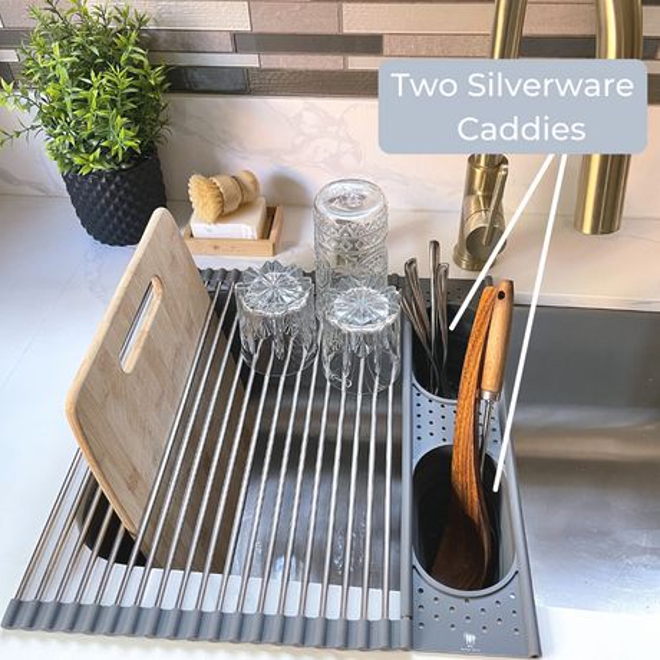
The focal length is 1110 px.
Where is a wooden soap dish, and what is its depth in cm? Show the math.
Location: (241, 243)
Opposite edges: (188, 248), (280, 233)
Apparent size = sqrt((280 - 188)^2 + (248 - 233)^2) = 93 px
True size: about 11.4 cm
Depth = focal length * true size / apparent size = 1110 * 11.4 / 93 = 136.1 cm
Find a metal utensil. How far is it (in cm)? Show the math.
Location: (495, 359)
Opposite edges: (481, 472), (507, 280)
Apparent size = sqrt((507 - 481)^2 + (472 - 280)^2) = 194 px
True size: about 18.8 cm
Depth = focal length * true size / apparent size = 1110 * 18.8 / 194 = 107.6 cm
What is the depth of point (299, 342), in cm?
127.3
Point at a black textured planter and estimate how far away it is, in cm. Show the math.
Location: (118, 200)
Opposite edges: (78, 214), (162, 184)
Apparent size = sqrt((162 - 78)^2 + (214 - 184)^2) = 89 px
True size: about 10.9 cm
Depth = focal length * true size / apparent size = 1110 * 10.9 / 89 = 135.9 cm
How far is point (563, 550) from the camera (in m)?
1.28
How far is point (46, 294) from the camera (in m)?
1.35
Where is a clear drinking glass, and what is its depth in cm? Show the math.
Location: (350, 237)
Opposite edges: (320, 313), (355, 180)
Apparent size = sqrt((355 - 320)^2 + (313 - 180)^2) = 138 px
True size: about 15.9 cm
Depth = focal length * true size / apparent size = 1110 * 15.9 / 138 = 127.9 cm
